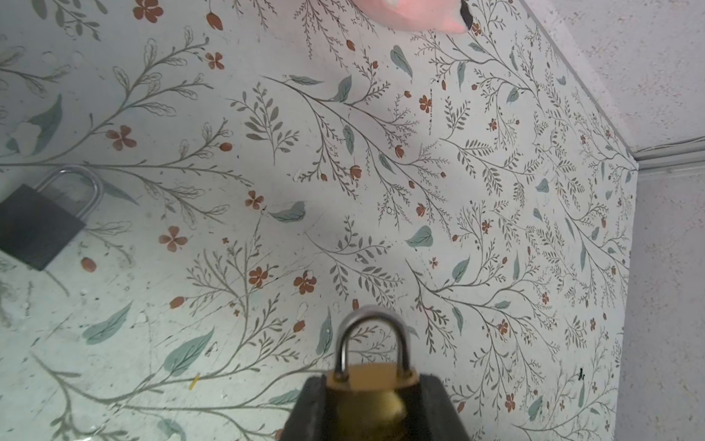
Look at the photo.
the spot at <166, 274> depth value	22 cm.
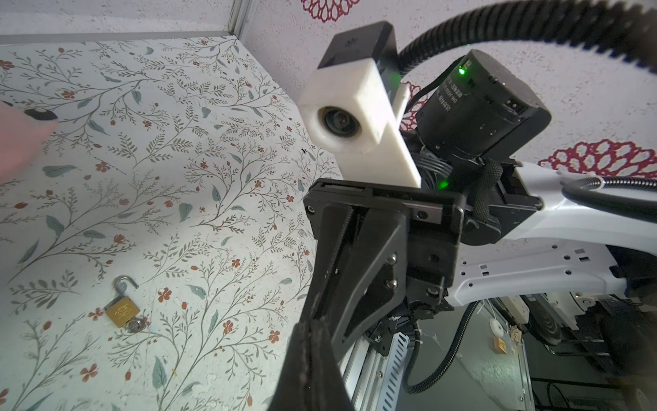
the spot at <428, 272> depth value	15 cm.
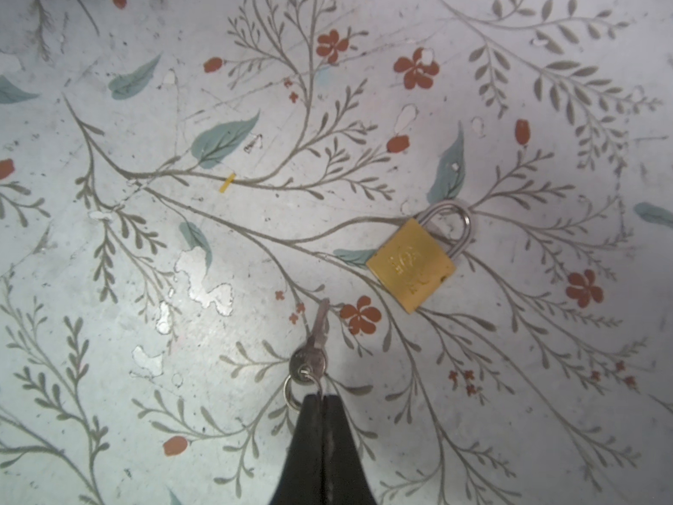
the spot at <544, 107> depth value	12 cm.
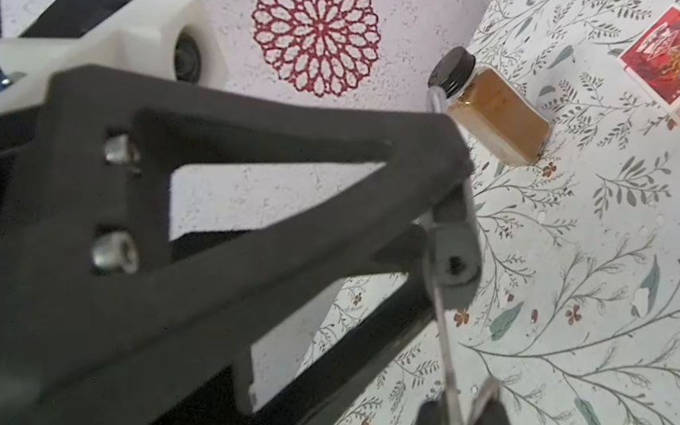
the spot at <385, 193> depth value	10 cm.
